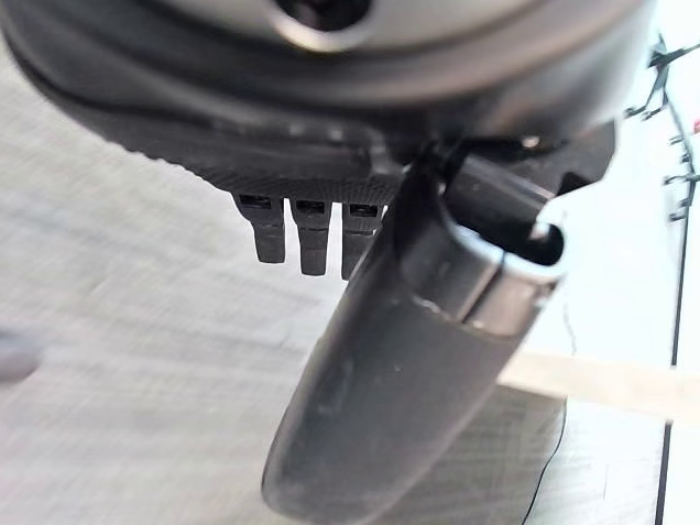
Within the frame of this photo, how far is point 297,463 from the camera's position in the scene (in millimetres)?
78

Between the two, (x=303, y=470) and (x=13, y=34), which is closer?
(x=13, y=34)

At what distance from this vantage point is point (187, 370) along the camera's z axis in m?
0.54

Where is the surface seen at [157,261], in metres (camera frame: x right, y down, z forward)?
(-0.300, -0.001, 0.536)

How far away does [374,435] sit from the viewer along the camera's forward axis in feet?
0.22

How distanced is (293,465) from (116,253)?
548 millimetres

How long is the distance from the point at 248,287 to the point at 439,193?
0.58 meters

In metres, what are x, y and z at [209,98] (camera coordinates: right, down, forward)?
(-0.020, -0.023, 0.049)

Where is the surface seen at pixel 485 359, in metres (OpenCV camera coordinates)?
(0.024, 0.017, 0.057)

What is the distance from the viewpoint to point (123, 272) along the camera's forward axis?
513 mm

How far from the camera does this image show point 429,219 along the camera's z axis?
0.05 m

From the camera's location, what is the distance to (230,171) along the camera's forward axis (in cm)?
6.8

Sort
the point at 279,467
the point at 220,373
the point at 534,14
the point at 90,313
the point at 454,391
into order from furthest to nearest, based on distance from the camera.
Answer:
the point at 220,373, the point at 90,313, the point at 279,467, the point at 454,391, the point at 534,14

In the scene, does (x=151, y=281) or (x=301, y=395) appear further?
(x=151, y=281)

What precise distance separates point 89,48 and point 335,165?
0.04 meters

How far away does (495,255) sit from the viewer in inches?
1.91

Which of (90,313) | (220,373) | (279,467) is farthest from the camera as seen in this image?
(220,373)

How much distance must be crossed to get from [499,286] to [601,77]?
0.03 metres

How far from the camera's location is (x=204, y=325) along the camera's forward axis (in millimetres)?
560

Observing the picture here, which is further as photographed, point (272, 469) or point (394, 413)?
point (272, 469)

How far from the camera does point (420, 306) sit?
55 mm

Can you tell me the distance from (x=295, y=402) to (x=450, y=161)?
0.06 metres
